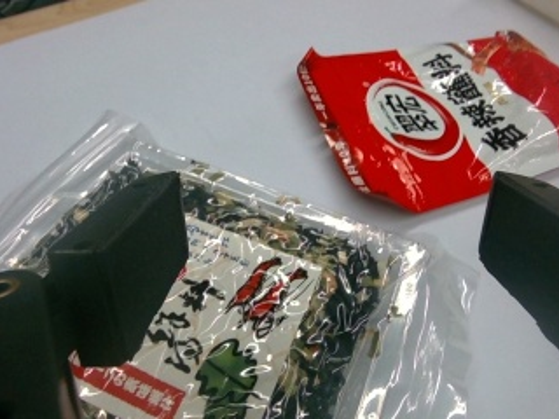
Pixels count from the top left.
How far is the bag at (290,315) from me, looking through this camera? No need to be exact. 19 cm.
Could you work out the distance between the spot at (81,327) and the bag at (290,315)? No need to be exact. 13 cm.
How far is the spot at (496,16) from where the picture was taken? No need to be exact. 36 cm.
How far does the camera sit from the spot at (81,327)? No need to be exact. 7 cm.
